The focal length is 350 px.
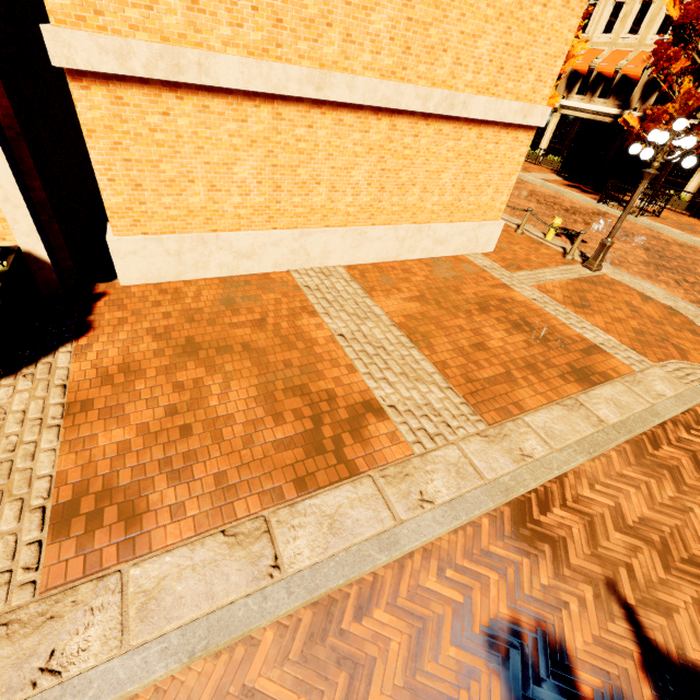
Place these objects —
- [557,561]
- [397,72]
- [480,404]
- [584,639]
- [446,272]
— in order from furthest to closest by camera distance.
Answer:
[446,272] > [397,72] > [480,404] > [557,561] > [584,639]

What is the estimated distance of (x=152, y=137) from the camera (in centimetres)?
535

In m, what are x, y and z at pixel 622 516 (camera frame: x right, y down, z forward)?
(3.31, 2.02, 4.25)

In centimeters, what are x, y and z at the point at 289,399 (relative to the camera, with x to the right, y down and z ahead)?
(-83, 68, 480)

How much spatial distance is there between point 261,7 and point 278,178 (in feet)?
7.50

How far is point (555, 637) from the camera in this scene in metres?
3.20

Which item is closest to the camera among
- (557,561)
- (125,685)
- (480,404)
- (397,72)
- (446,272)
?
(125,685)

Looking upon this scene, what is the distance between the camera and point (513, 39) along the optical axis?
22.4 ft

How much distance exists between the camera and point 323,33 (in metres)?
5.48

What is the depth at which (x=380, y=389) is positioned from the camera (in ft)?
16.9

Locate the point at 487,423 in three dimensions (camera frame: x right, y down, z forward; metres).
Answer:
(1.95, 1.05, 4.96)

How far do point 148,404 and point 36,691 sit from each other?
2655mm

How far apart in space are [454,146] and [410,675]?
8813mm

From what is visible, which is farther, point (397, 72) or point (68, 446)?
point (397, 72)

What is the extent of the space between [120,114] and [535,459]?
24.6ft

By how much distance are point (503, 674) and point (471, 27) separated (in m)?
9.30

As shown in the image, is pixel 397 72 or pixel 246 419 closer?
pixel 246 419

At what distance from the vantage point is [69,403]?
4.30 metres

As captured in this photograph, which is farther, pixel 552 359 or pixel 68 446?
pixel 552 359

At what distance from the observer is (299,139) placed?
626 cm

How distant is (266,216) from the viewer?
684cm

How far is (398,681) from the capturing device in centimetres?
282

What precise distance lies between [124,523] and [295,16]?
7.01m
